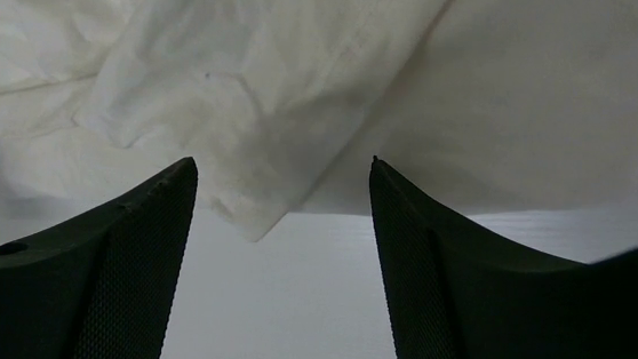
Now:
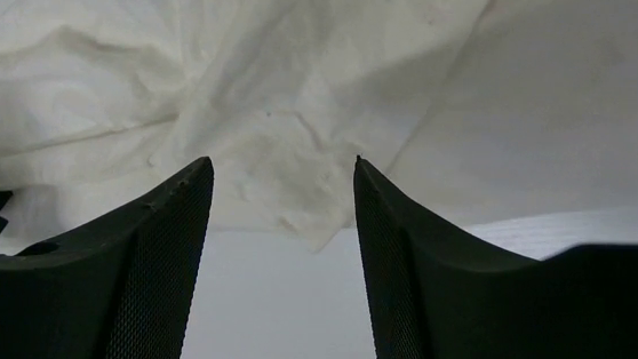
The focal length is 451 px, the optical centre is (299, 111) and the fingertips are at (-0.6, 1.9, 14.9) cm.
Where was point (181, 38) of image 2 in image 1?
out of view
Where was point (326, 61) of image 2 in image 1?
[276, 13]
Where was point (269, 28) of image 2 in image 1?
out of view
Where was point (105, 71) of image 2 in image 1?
[36, 15]
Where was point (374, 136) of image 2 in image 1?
[328, 110]
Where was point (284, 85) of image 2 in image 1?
[225, 40]
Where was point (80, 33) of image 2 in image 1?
out of view
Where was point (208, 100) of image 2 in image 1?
[134, 49]
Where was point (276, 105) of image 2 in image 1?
[215, 65]
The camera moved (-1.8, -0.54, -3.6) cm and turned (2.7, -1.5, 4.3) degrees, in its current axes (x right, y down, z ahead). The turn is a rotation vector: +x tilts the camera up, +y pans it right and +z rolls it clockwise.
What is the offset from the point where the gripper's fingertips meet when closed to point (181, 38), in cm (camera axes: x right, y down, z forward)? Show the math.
Same point in image 1: out of view, so can't triangulate
Depth by eye ~ 24.5 cm
Right of the camera = (x - centre x) * depth / focal length = (181 - 299) * 24.5 / 451 = -6.4 cm
Down from the camera = (y - centre y) * depth / focal length = (38 - 111) * 24.5 / 451 = -4.0 cm
Offset = (right, down, depth) - fingertips = (-6.4, -4.0, 24.5) - (-0.6, 1.9, 14.9) = (-5.8, -5.9, 9.6) cm
If I closed now, would that point be between the fingertips? no
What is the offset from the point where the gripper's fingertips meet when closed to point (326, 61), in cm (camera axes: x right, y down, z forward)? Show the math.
Same point in image 1: (276, 13)
Lens distortion: small
Without the rotation = (276, 13) rotated by (-2.7, 1.5, -4.3) degrees = (282, 37)
Shift in x = 282 - 326 = -44 px
Pixels from centre = 282 - 299 = -17 px
Depth = (focal length * move right - pixels from centre * move ahead) / shift = (451 * (-1.8) - (-17) * (-3.6)) / (-44) = (-811.8 - 61.2) / (-44) = -873 / (-44) = 19.8 cm
Right of the camera = (x - centre x) * depth / focal length = (326 - 299) * 19.8 / 451 = 1.2 cm
Down from the camera = (y - centre y) * depth / focal length = (61 - 111) * 19.8 / 451 = -2.2 cm
Offset = (right, down, depth) - fingertips = (1.2, -2.2, 19.8) - (-0.6, 1.9, 14.9) = (1.8, -4.1, 4.9) cm
If I closed now, would that point be between the fingertips? no
